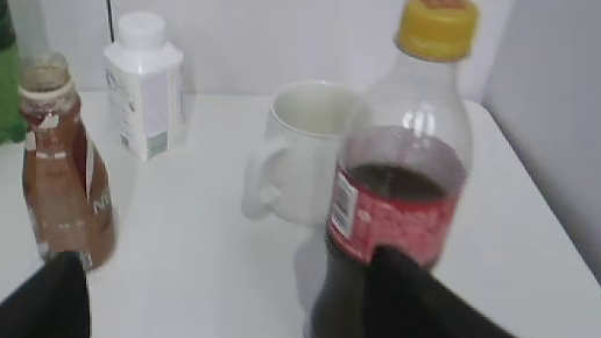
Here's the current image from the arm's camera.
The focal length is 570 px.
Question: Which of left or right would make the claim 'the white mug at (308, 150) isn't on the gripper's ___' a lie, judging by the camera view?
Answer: right

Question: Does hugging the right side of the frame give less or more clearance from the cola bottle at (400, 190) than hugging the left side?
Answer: less

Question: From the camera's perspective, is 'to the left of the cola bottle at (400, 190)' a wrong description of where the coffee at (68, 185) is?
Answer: no

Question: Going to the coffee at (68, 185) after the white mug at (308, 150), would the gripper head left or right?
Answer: left

